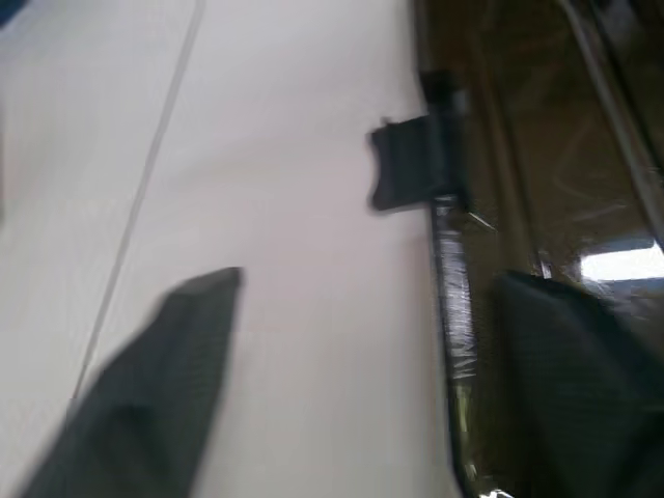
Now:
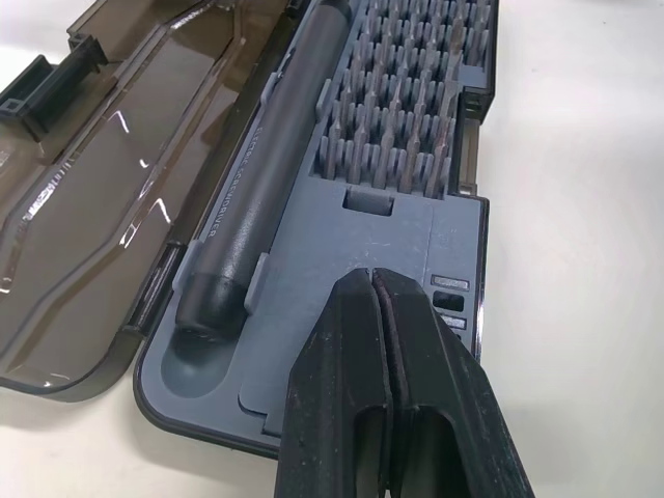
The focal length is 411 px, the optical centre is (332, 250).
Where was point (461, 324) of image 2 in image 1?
out of view
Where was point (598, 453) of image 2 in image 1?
out of view
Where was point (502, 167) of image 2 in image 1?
out of view
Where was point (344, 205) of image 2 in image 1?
out of view
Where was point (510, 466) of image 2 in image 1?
on the gripper
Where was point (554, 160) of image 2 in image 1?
out of view
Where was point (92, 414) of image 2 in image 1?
out of view
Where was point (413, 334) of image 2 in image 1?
on the gripper
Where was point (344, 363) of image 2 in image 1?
on the gripper
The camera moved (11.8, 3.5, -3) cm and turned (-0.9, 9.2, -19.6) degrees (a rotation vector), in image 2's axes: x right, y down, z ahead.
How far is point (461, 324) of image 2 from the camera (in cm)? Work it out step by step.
Same point in image 1: out of view, so can't triangulate
Estimated depth ≈ 10.3 cm
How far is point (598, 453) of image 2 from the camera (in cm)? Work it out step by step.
Same point in image 1: out of view, so can't triangulate
Estimated depth ≈ 10.3 cm
